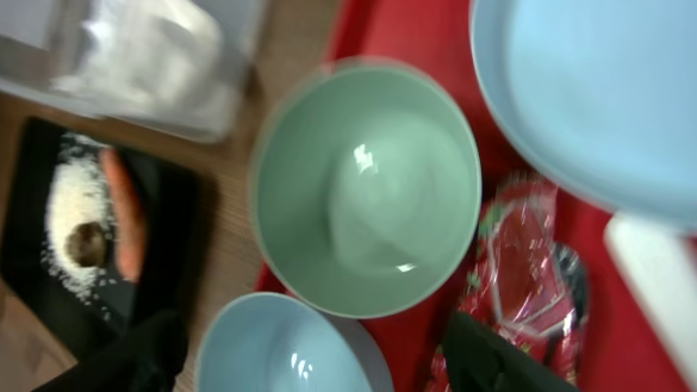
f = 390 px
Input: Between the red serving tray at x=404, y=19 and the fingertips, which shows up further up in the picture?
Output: the red serving tray at x=404, y=19
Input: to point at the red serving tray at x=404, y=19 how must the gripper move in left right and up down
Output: right by 5.2 centimeters; up by 6.6 centimeters
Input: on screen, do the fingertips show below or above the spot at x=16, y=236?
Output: below
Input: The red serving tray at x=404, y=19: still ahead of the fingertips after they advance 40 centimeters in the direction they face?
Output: no
